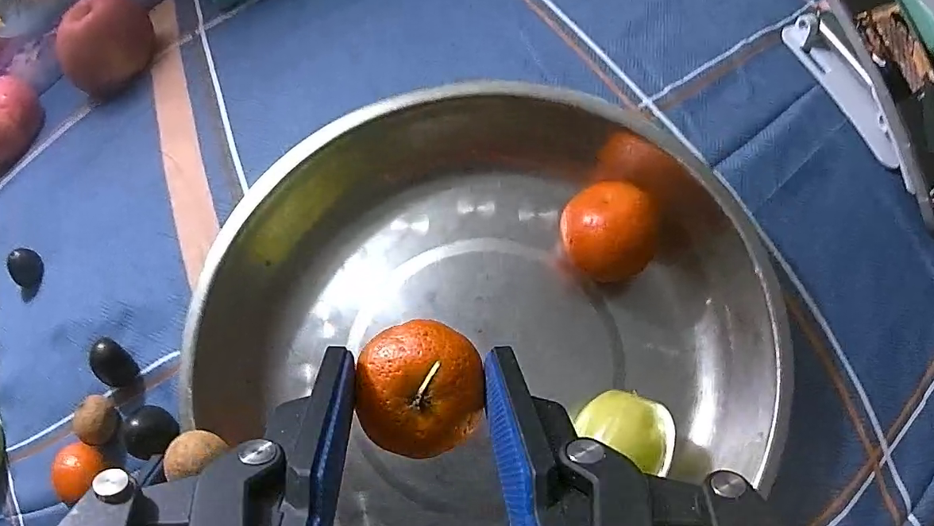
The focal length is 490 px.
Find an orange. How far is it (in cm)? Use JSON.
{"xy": [418, 377], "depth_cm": 11.4}
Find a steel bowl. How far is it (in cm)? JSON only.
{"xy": [422, 204], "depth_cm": 21.7}
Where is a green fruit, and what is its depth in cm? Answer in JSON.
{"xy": [630, 423], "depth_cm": 13.6}
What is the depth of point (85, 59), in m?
0.266
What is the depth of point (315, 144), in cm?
20.3
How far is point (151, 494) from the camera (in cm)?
7.1
